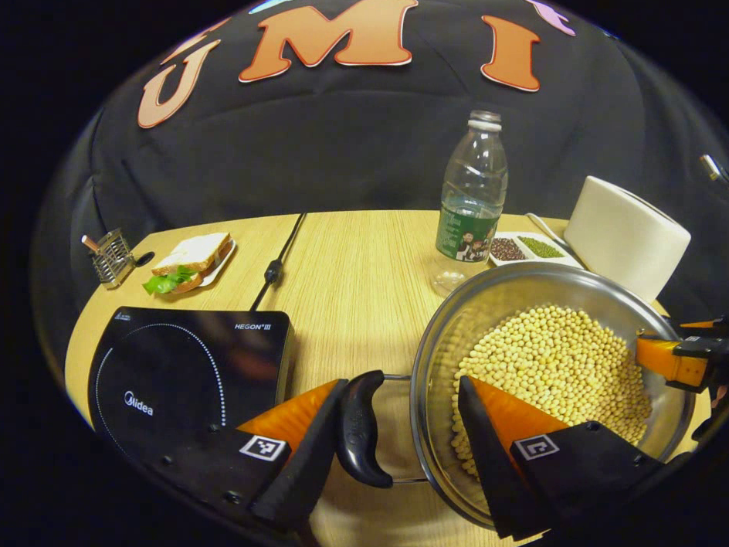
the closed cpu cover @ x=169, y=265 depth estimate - closed cpu cover not visible
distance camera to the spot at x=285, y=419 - 9.5 centimetres
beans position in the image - x=561, y=366
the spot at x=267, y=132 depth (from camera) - 40.2 centimetres
